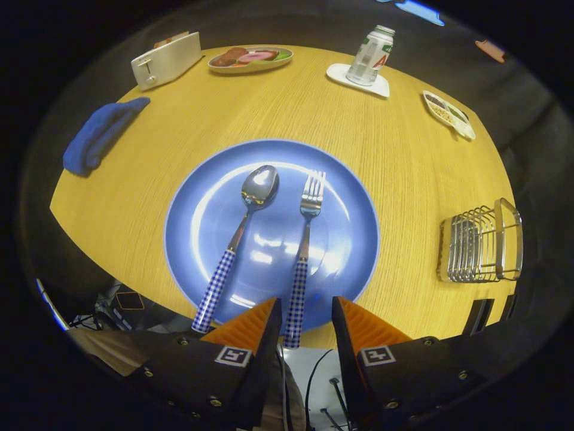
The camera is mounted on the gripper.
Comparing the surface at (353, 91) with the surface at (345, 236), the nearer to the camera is the surface at (345, 236).
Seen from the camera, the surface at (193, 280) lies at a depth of 154 millimetres.
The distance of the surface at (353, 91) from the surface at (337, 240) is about 324 millimetres.
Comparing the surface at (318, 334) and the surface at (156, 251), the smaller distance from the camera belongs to the surface at (318, 334).
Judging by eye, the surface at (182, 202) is 168 millimetres from the camera.
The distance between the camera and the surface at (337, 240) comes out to 179 millimetres.
